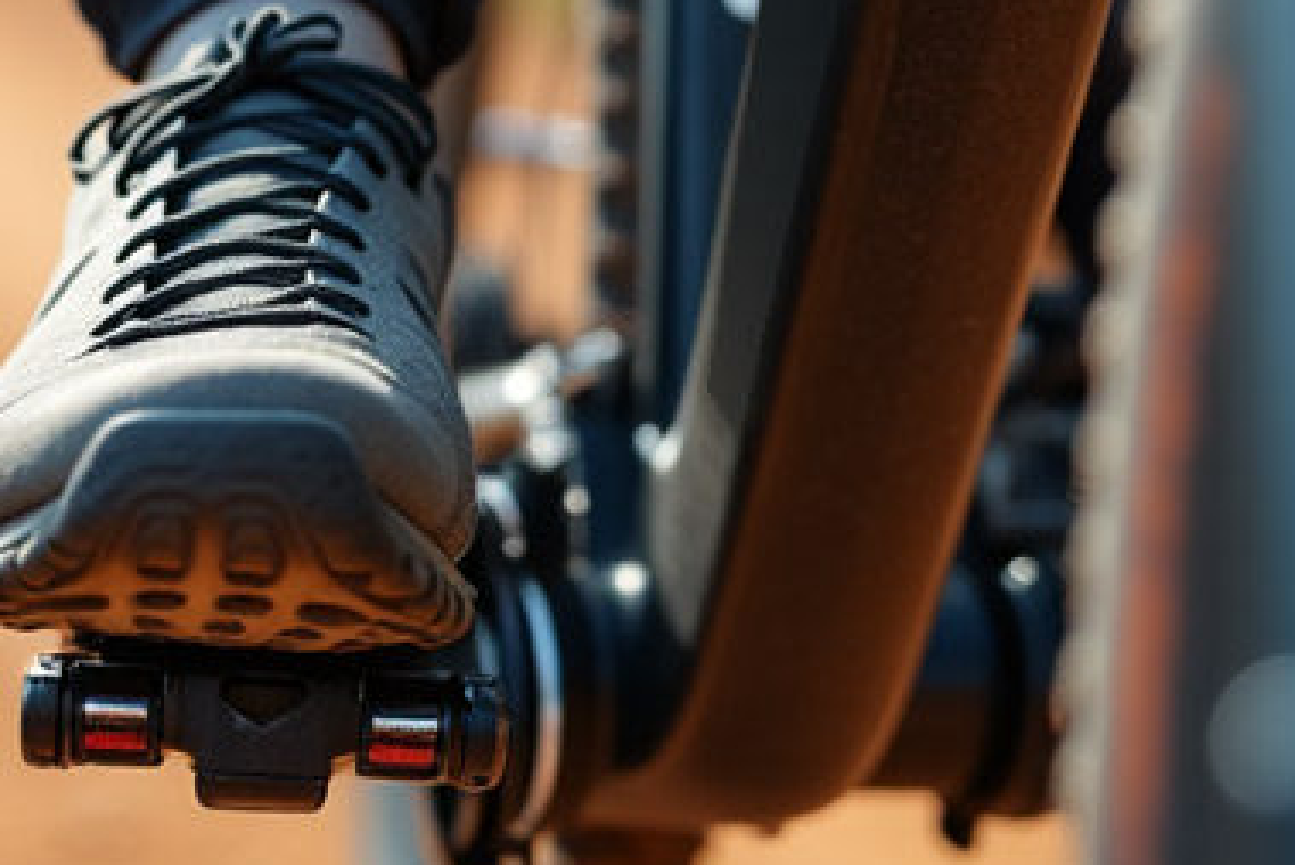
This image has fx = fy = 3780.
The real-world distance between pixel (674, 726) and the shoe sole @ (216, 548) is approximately 180 mm.
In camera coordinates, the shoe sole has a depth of 897 mm.
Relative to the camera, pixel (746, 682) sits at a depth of 996 mm.
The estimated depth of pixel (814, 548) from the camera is 975 mm.
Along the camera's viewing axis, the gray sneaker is 910 mm out.
